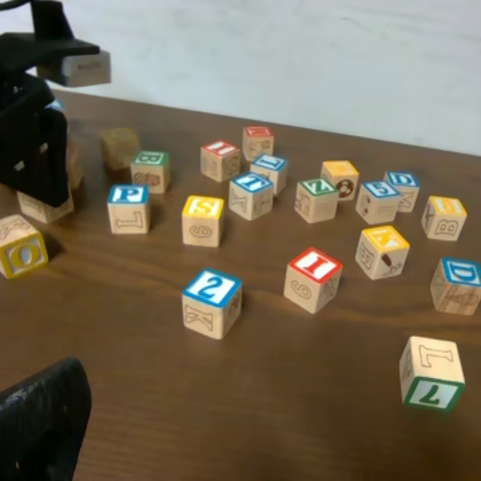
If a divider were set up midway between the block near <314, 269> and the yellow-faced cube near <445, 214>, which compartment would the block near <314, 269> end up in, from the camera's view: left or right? left
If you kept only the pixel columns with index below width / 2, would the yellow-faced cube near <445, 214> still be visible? no
